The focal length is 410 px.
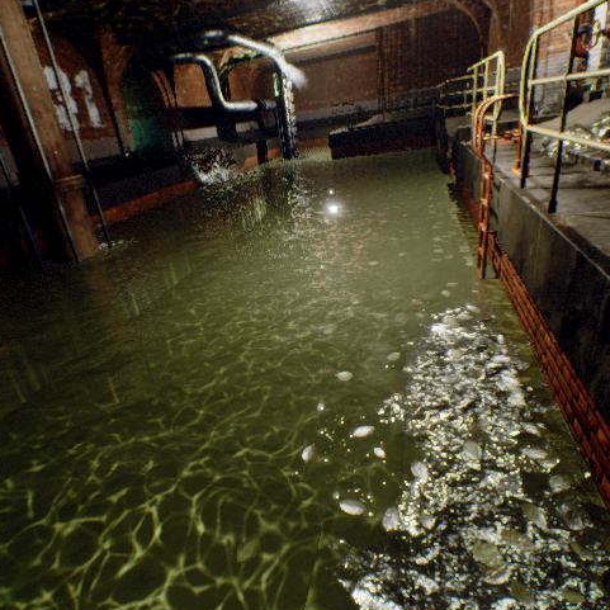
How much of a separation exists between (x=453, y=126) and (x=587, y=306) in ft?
38.0

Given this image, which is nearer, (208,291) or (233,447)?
(233,447)

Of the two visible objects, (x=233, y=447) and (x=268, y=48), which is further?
(x=268, y=48)

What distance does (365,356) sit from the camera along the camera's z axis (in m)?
11.0

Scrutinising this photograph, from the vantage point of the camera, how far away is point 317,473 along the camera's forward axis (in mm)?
7762

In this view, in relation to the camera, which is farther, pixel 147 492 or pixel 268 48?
pixel 268 48

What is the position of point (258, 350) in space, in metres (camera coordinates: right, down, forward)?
(-1.47, 1.37, 12.11)

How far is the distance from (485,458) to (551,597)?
309 centimetres

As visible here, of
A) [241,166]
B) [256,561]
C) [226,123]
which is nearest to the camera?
[256,561]

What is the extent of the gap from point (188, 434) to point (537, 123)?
32.1 ft

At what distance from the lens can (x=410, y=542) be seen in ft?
19.8

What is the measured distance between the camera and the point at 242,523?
697cm

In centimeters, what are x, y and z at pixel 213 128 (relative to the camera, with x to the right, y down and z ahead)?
(-547, -1038, 2332)

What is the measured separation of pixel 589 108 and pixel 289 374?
8.31 meters

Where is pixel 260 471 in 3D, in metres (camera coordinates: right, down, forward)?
(-0.92, 3.27, 7.97)

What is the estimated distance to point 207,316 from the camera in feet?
47.1

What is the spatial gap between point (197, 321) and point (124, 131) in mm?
8408

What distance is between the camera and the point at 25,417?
8.93m

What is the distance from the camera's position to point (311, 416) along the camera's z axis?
9.41 metres

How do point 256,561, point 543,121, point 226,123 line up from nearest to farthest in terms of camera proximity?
point 256,561
point 543,121
point 226,123

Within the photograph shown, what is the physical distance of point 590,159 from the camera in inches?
182

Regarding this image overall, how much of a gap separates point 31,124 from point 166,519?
7735 millimetres

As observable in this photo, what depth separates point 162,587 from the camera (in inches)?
243
